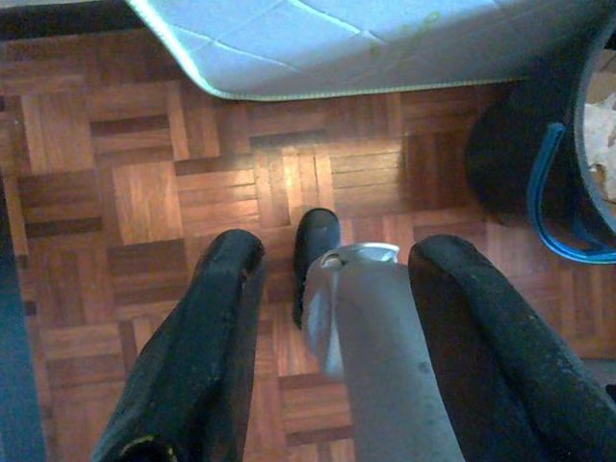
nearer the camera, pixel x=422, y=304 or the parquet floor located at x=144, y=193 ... pixel x=422, y=304
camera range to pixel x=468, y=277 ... 7.4 cm
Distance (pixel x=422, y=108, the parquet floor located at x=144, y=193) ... 47.0 cm
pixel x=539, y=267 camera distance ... 66.6 cm
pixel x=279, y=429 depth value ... 66.8 cm
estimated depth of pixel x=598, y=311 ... 67.6 cm
